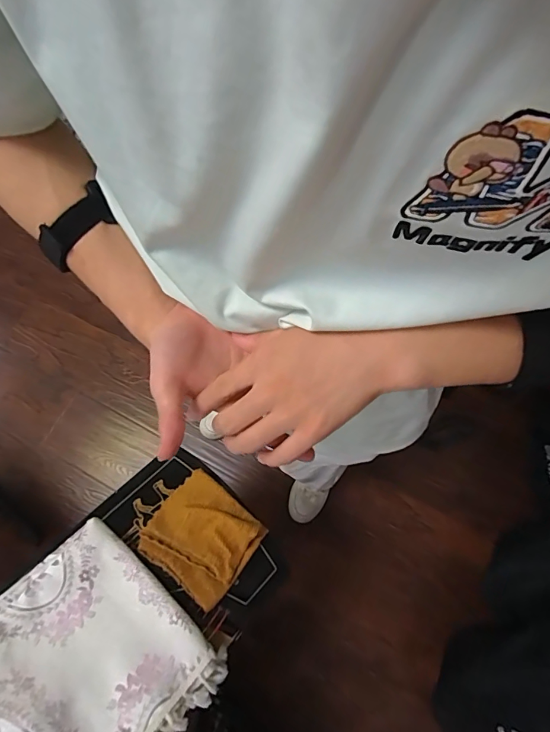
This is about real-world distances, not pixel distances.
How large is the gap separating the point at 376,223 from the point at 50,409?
1.289 m

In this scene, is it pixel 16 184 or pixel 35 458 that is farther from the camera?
pixel 35 458

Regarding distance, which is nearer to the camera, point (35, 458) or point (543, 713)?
point (543, 713)

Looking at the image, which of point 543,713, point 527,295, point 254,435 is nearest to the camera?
point 527,295

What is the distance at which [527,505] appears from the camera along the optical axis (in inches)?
42.48

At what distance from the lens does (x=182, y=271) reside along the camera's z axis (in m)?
0.302

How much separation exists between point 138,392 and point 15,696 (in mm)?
869

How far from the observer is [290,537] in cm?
112.9

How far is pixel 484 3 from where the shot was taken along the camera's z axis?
12.2cm

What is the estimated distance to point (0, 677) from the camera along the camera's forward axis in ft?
1.733

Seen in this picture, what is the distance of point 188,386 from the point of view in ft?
1.026

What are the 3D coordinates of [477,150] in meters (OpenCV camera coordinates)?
(0.075, -0.080, 0.158)

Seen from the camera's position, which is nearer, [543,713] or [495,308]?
[495,308]

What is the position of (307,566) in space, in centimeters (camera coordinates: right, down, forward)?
(8.2, 51.3, 108.1)

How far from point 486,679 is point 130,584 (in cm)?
80.3

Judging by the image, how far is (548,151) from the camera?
0.501 feet

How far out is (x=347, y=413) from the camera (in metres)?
0.290

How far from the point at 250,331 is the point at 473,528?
106.6cm

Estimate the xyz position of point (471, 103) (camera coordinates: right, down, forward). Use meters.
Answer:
(0.067, -0.089, 0.144)

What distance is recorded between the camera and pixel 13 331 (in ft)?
4.414

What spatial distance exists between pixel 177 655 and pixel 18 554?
0.786 m

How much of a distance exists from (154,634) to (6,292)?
1244 mm

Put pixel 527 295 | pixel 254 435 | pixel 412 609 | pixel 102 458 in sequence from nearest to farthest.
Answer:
pixel 527 295 < pixel 254 435 < pixel 412 609 < pixel 102 458
